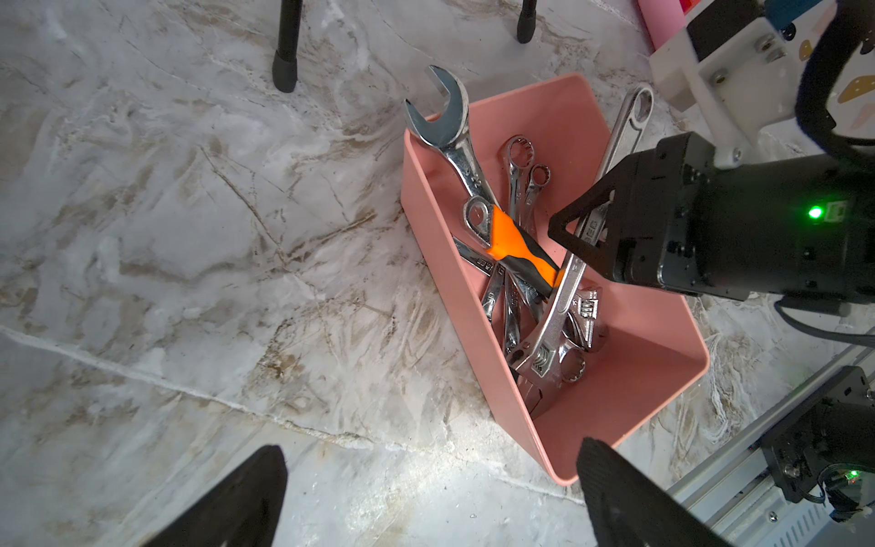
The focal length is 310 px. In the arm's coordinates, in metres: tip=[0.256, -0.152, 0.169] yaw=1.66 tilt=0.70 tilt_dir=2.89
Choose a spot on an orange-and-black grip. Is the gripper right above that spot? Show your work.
Orange-and-black grip: pixel (515, 249)
Where the gripper would land: (378, 390)
Error right in the image ≈ 0.080 m
Error up in the image ≈ 0.091 m
Image right, in the arm's axes = (cos(yaw), sin(yaw)) = (cos(1.66), sin(1.66)) = (-0.089, 0.996)
Image up, in the arm's axes = (-sin(yaw), cos(yaw)) = (-0.996, -0.089)
Move = error right × image right + error up × image up = 0.080 × (-0.089, 0.996) + 0.091 × (-0.996, -0.089) = (-0.098, 0.072) m
Target = tip + move = (0.256, -0.152) + (-0.098, 0.072) = (0.158, -0.080) m
Length of the move = √((-0.098)² + 0.072²) = 0.122 m
Lined up (within 0.02 m)? 0.122 ≥ 0.02, so no
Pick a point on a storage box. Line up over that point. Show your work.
Storage box: pixel (651, 359)
Where the gripper would land: (378, 390)
Error right in the image ≈ 0.212 m
Error up in the image ≈ 0.021 m
Image right, in the arm's axes = (cos(yaw), sin(yaw)) = (cos(1.66), sin(1.66)) = (-0.089, 0.996)
Image up, in the arm's axes = (-sin(yaw), cos(yaw)) = (-0.996, -0.089)
Move = error right × image right + error up × image up = 0.212 × (-0.089, 0.996) + 0.021 × (-0.996, -0.089) = (-0.040, 0.209) m
Target = tip + move = (0.256, -0.152) + (-0.040, 0.209) = (0.216, 0.057) m
Length of the move = √((-0.040)² + 0.209²) = 0.213 m
Lined up before moving (within 0.02 m)? 0.213 ≥ 0.02, so no
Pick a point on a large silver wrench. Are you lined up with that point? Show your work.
Large silver wrench: pixel (533, 361)
Where the gripper would land: (378, 390)
Error right in the image ≈ 0.112 m
Error up in the image ≈ 0.020 m
Image right, in the arm's axes = (cos(yaw), sin(yaw)) = (cos(1.66), sin(1.66)) = (-0.089, 0.996)
Image up, in the arm's axes = (-sin(yaw), cos(yaw)) = (-0.996, -0.089)
Move = error right × image right + error up × image up = 0.112 × (-0.089, 0.996) + 0.020 × (-0.996, -0.089) = (-0.030, 0.110) m
Target = tip + move = (0.256, -0.152) + (-0.030, 0.110) = (0.226, -0.042) m
Length of the move = √((-0.030)² + 0.110²) = 0.114 m
Lined up (within 0.02 m)? 0.114 ≥ 0.02, so no
